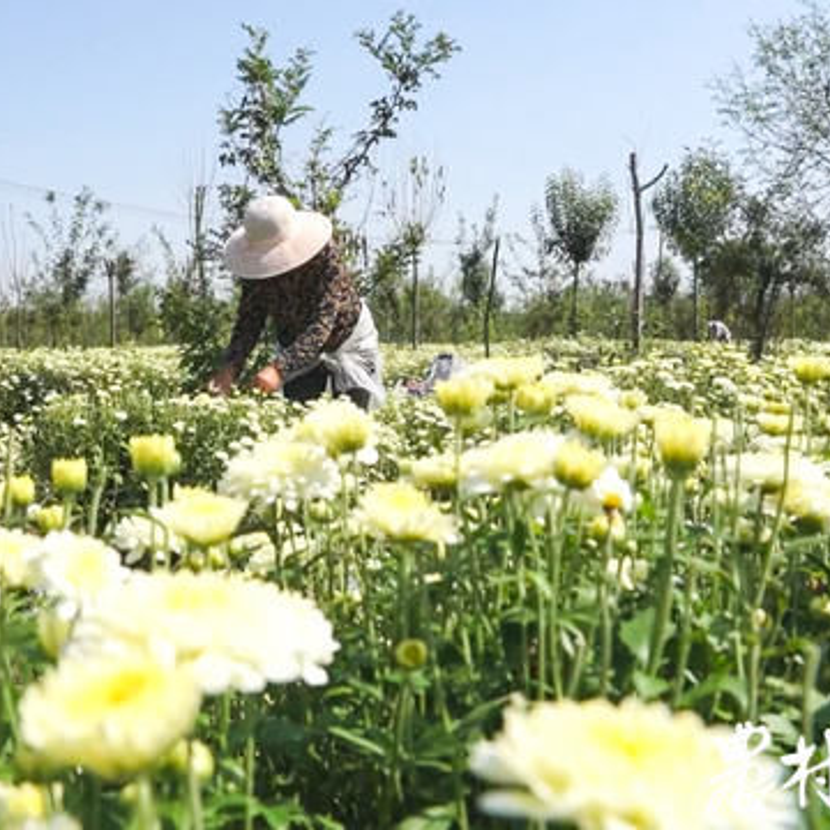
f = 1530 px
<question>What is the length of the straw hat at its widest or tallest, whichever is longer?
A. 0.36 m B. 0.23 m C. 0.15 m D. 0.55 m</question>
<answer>A.</answer>
